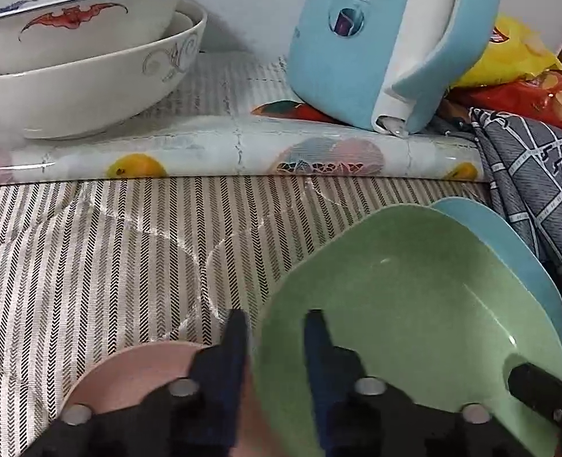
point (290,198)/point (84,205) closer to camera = point (84,205)
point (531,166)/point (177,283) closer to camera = point (177,283)
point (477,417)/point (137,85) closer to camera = point (477,417)
